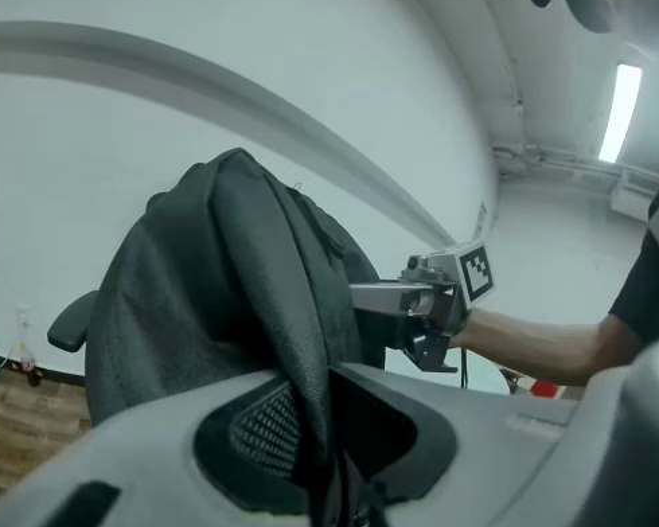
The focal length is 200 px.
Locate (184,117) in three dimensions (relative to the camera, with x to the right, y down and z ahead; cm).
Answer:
(-54.5, -57.9, 57.6)

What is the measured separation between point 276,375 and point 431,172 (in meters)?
1.844

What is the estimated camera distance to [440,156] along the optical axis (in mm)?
1575

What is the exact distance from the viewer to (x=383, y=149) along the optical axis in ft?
3.622

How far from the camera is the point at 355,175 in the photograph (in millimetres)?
1192

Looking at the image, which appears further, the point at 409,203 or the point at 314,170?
the point at 409,203

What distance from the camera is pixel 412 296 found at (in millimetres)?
201

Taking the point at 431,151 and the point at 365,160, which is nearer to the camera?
the point at 365,160

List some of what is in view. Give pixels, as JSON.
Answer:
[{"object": "bag", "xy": [211, 289]}, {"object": "mesh shoulder strap", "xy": [308, 390]}]

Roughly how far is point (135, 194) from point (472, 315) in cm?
99.9

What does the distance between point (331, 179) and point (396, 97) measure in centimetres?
72.8

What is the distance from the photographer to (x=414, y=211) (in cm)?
170.9

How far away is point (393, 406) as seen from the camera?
0.064 meters

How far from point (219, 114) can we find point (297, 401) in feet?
3.231

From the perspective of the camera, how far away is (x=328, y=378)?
9.8cm

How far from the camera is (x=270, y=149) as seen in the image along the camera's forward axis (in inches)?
32.82

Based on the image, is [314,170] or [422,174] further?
[422,174]

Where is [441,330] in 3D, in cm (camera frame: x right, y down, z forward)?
(12.3, 7.1, 20.2)
